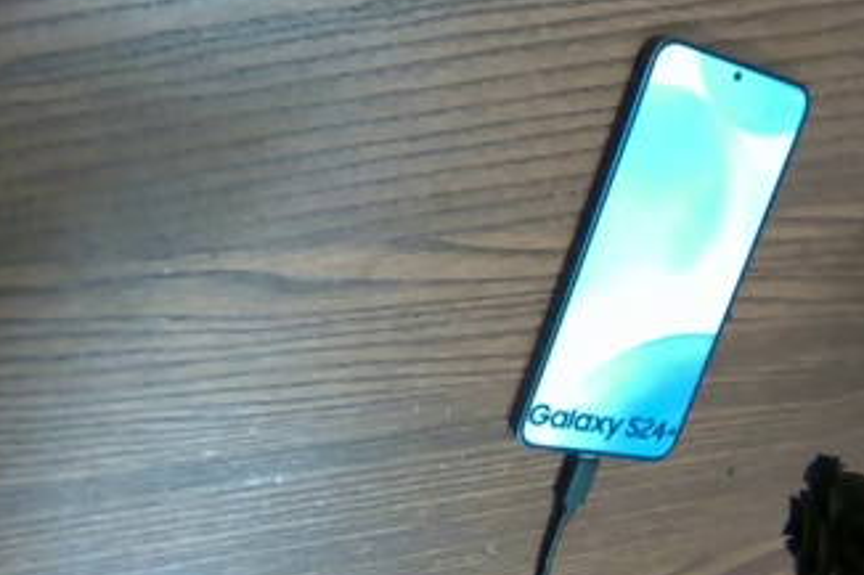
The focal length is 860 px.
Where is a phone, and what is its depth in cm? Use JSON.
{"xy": [711, 112], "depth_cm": 30.8}
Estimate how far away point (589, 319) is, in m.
0.315
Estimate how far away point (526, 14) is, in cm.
28.2
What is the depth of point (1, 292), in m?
0.249
